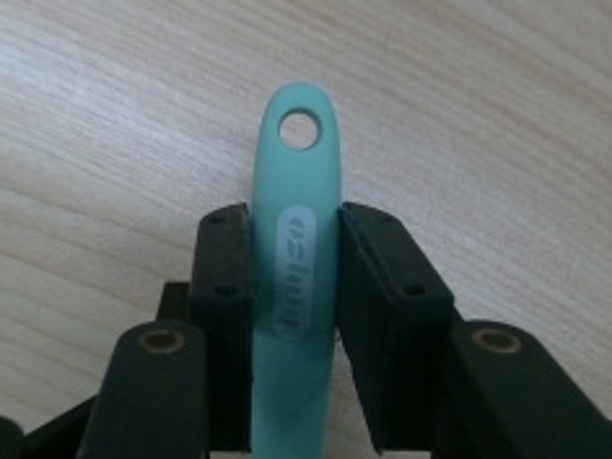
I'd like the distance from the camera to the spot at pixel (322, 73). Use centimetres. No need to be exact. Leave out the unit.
14
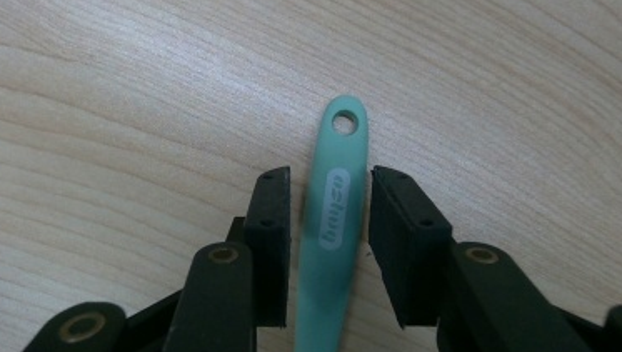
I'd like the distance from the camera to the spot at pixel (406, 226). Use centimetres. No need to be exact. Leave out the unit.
7
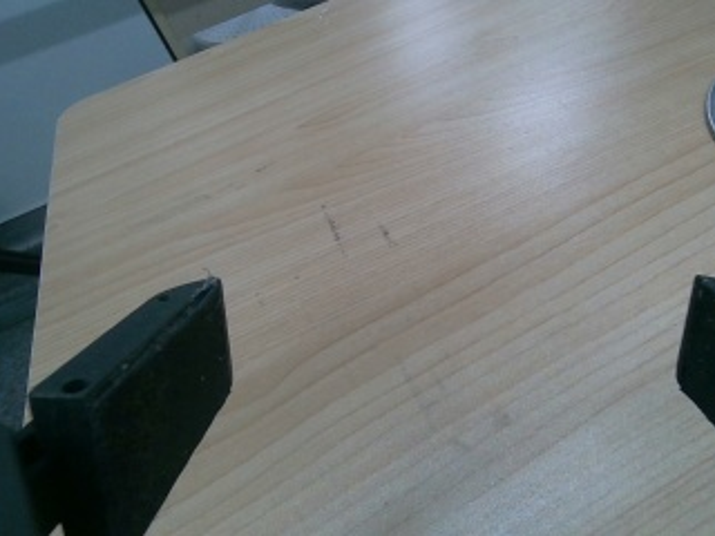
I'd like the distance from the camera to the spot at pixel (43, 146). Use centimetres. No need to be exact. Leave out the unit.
129
